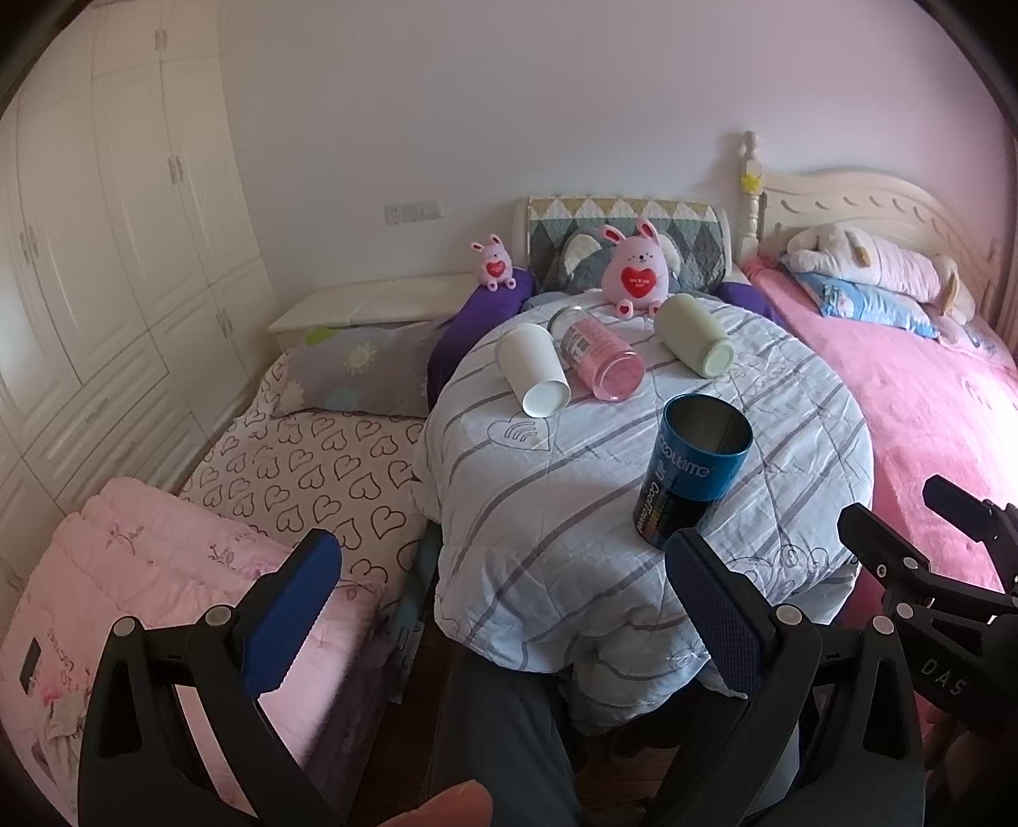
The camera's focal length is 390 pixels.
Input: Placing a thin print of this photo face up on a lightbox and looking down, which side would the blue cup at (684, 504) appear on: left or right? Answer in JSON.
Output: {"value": "right"}
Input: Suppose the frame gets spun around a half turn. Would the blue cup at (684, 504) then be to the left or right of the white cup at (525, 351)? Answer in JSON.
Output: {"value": "left"}
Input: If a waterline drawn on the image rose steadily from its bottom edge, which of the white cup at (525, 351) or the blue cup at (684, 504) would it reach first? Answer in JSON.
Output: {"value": "the blue cup"}
